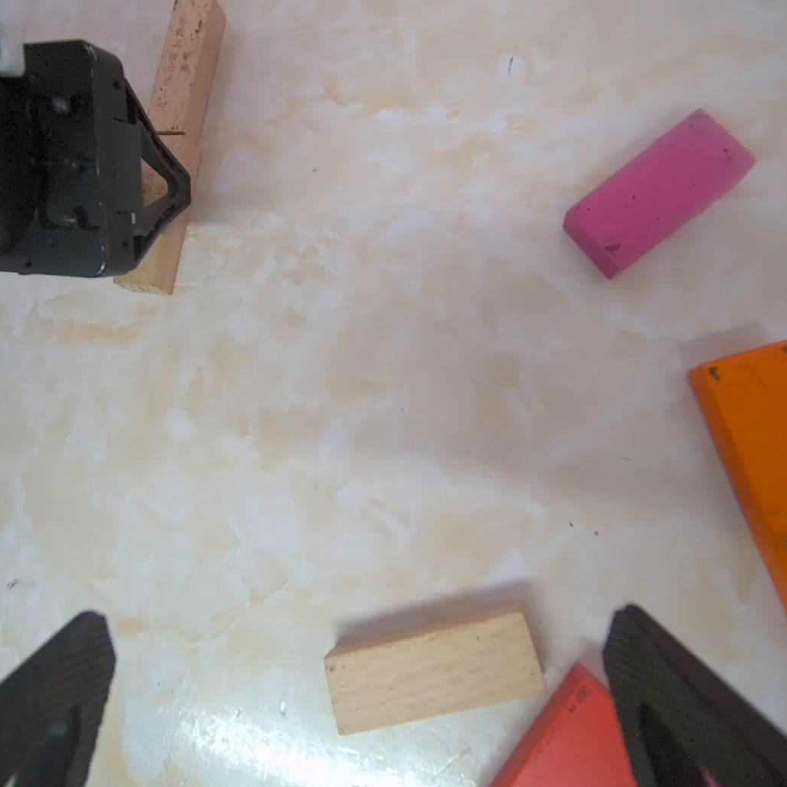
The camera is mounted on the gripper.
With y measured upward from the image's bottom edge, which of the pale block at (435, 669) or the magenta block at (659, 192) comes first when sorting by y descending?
The magenta block
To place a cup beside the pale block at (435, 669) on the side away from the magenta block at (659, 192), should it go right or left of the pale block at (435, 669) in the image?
Left
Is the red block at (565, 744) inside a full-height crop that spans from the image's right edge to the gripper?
Yes
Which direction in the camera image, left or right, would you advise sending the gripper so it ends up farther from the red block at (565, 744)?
Left
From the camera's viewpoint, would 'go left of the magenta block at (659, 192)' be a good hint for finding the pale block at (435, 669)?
Yes
